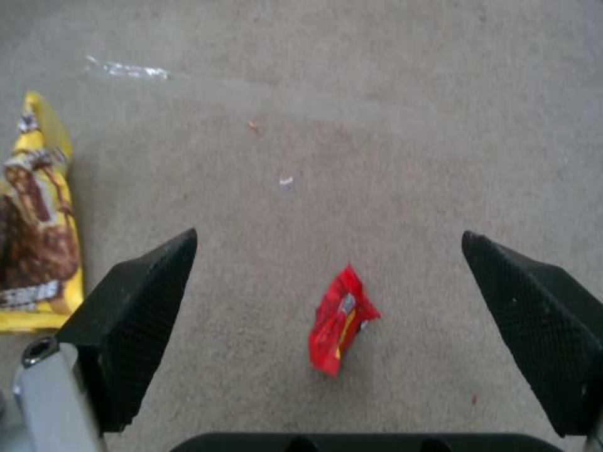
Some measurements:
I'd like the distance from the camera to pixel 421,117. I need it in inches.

14.3

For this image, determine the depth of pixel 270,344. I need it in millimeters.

228

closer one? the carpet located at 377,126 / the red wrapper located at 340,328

red wrapper

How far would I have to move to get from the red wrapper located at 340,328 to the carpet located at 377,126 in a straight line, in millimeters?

211

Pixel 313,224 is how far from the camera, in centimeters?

28.6

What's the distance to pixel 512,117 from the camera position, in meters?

0.370

